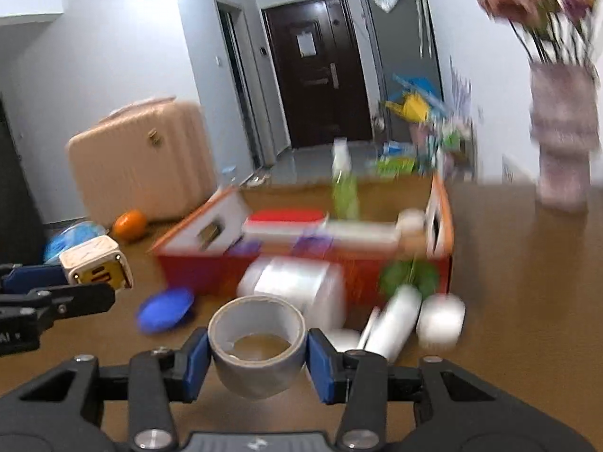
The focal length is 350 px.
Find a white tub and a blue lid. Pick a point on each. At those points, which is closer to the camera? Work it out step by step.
White tub: pixel (296, 290), depth: about 28.3 cm
Blue lid: pixel (166, 309), depth: about 38.7 cm
Comparison: 28.3 < 38.7
Closer: white tub
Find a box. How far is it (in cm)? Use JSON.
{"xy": [206, 278], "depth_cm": 38.6}
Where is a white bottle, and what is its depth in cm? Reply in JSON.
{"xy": [393, 321], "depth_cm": 27.1}
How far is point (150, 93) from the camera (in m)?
2.769
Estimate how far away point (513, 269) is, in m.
0.324
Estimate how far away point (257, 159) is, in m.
3.938
